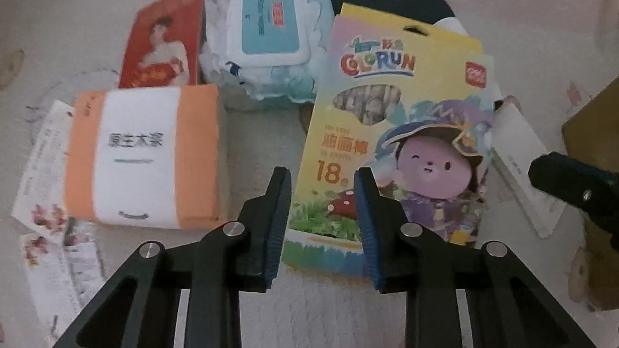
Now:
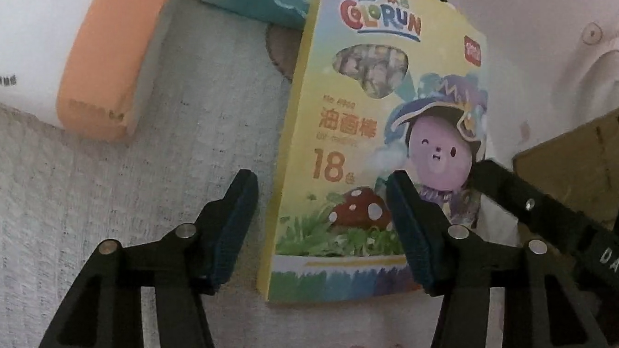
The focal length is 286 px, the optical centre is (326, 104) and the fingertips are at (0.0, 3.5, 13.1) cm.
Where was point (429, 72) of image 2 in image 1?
[423, 100]
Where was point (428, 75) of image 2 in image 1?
[421, 103]
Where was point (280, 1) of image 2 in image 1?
[295, 99]
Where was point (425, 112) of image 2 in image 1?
[416, 133]
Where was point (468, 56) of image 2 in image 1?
[469, 80]
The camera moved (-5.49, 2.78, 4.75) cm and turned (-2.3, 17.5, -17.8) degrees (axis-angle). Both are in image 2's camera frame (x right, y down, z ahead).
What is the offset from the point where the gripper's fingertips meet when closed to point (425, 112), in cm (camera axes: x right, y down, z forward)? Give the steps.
Same point in image 1: (416, 133)
Lens distortion: small
Corrected for the turn = (416, 133) rotated by (2.3, -17.5, 17.8) degrees = (316, 132)
Disparity in x = 316 - 425 = -109 px
Pixels from centre = 316 - 326 = -10 px
Depth = (focal length · move right - pixels from centre · move ahead) / disparity = (286 · (-5.49) - (-10) · 4.75) / (-109) = (-1570.14 - (-47.5)) / (-109) = -1522.64 / (-109) = 14.0 cm
Right of the camera ≈ 5.0 cm
Down from the camera ≈ 0.4 cm
Offset = (right, down, depth) - fingertips = (5.0, 0.4, 14.0) - (0.0, 3.5, 13.1) = (5.0, -3.1, 0.9) cm
Is that point where the fingertips would close? no
